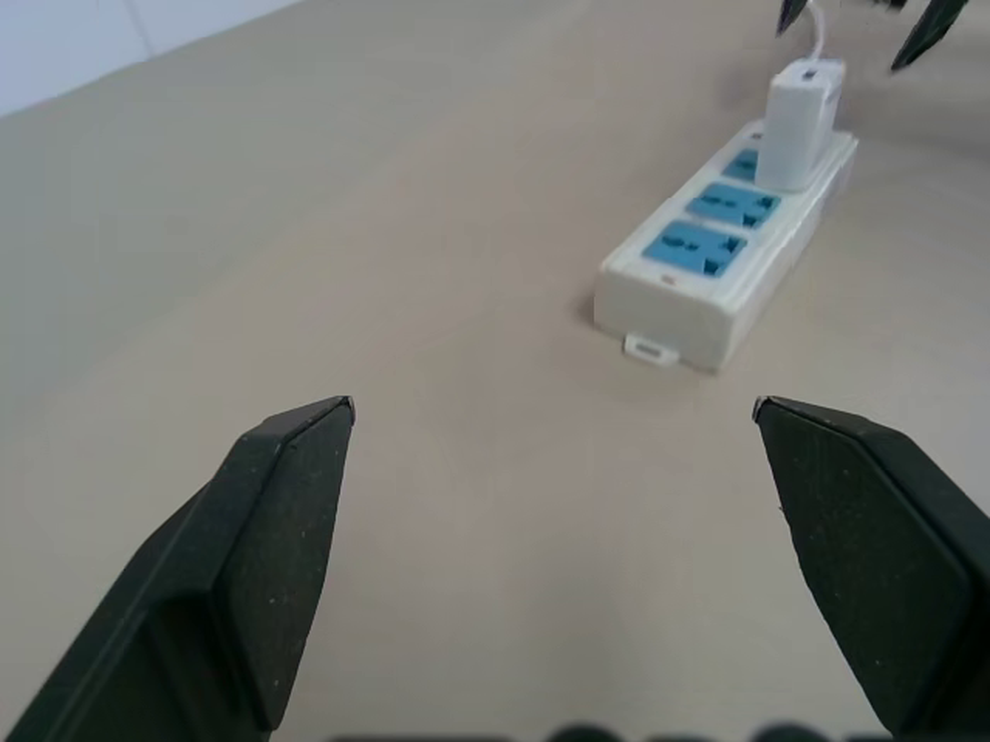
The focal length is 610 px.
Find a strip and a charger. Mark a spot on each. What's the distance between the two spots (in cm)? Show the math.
Strip: at (706, 257), depth ≈ 25.0 cm
Charger: at (800, 124), depth ≈ 26.7 cm
Gap across the image ≈ 7.9 cm
Depth gap = 26.7 - 25.0 = 1.7 cm
Straight-line distance = √(gap across the image² + depth gap²) = √(7.9² + 1.7²) = 8.1 cm
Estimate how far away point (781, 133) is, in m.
0.274
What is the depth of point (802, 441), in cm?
8.9
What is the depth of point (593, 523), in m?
0.199
